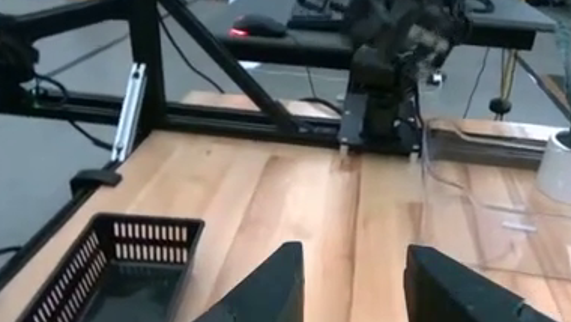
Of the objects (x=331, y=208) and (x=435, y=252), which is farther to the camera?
(x=331, y=208)

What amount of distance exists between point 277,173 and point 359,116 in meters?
0.20

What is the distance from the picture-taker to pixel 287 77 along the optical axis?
1082mm

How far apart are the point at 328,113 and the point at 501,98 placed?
749 mm

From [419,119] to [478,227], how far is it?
29.0 cm

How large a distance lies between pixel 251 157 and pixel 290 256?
625 millimetres

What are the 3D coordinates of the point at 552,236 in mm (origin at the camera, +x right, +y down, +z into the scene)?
(276, 78, 486)

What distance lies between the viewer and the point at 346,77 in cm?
108.1

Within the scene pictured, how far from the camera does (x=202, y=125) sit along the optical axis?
30.92 inches

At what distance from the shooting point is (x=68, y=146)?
8.342 ft

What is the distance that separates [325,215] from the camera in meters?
0.60

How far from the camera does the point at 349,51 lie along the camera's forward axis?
1.05 m

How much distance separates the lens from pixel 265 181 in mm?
663

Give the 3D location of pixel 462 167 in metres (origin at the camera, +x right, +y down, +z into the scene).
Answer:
(0.265, 0.010, 0.718)

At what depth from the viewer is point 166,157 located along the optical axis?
2.329 feet

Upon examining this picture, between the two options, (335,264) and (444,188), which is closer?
(335,264)

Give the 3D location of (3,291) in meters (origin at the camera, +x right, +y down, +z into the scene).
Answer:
(-0.264, 0.122, 0.468)

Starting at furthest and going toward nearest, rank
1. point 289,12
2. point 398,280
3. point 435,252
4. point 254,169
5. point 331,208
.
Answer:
1. point 289,12
2. point 254,169
3. point 331,208
4. point 398,280
5. point 435,252

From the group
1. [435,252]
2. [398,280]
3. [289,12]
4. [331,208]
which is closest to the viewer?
[435,252]

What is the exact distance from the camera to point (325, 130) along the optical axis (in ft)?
2.54

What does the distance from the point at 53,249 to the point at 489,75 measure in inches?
57.72

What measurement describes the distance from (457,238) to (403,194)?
12.7 cm

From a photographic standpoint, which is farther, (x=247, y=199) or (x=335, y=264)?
(x=247, y=199)
